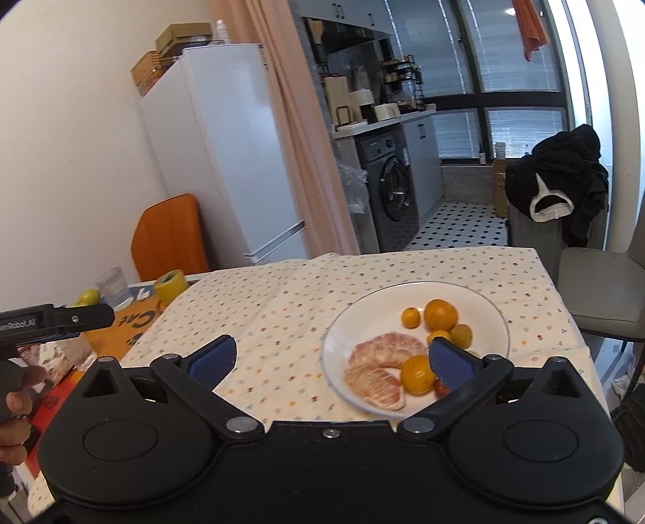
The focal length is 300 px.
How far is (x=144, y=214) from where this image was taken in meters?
1.25

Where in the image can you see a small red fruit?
(442,388)

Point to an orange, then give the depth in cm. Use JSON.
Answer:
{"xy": [417, 373], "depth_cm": 27.0}

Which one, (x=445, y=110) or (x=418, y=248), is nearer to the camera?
(x=418, y=248)

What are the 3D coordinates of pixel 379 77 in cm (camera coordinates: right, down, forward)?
(45.3, -178.9, 242.5)

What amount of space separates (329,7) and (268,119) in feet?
3.84

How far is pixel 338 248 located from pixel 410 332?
1.10 meters

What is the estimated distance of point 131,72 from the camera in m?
1.02

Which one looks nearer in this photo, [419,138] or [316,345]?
[316,345]

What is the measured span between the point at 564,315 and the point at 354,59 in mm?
2860

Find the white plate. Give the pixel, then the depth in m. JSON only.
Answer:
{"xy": [480, 300], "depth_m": 0.330}

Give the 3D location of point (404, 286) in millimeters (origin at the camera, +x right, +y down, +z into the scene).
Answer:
(99, 27, 398)

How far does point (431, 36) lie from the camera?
205.3 centimetres

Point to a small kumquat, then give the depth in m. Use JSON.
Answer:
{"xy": [410, 317], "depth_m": 0.365}

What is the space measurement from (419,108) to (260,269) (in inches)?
93.96

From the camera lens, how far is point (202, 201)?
1166 millimetres

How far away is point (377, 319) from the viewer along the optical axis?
38.3 centimetres

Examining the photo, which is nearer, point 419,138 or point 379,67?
point 419,138

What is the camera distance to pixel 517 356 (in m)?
0.28

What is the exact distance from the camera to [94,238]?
1.07 metres

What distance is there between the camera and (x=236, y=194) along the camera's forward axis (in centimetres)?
107.4

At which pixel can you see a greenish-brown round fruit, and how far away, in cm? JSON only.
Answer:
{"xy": [462, 335], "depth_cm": 30.7}
